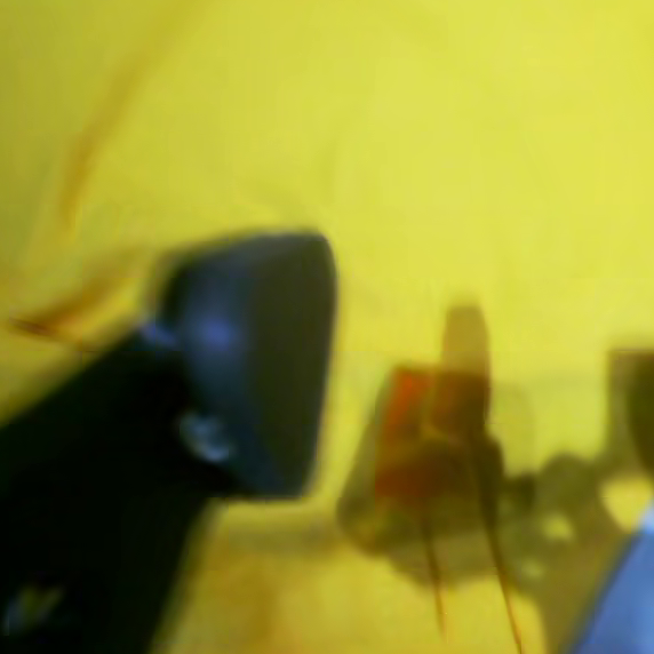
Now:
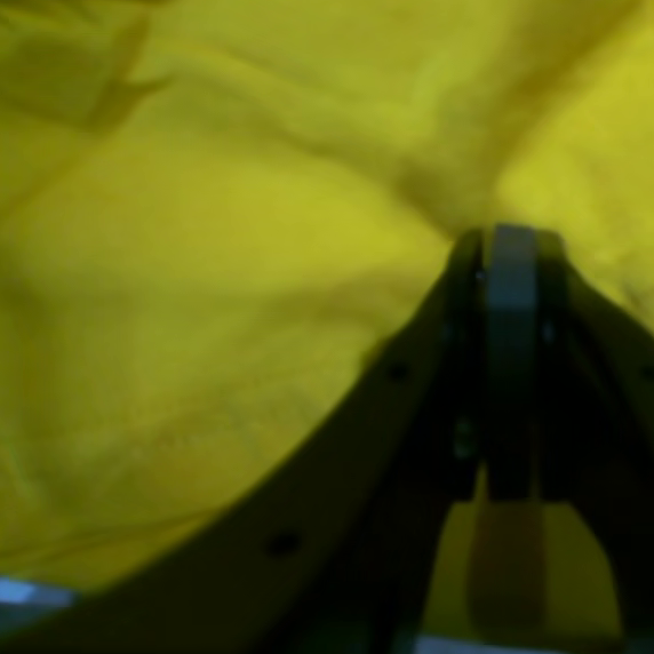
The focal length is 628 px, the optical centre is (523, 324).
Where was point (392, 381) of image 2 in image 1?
on the gripper
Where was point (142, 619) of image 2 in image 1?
on the gripper
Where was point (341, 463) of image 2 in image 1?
on the gripper
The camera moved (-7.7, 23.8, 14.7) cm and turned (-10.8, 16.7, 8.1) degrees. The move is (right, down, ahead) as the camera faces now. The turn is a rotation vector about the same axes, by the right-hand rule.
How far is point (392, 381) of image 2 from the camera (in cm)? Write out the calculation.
Same point in image 1: it moves with the camera, so can't triangulate
Depth: about 8.3 cm
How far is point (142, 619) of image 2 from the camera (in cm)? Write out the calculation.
Same point in image 1: it moves with the camera, so can't triangulate
Depth: about 4.9 cm
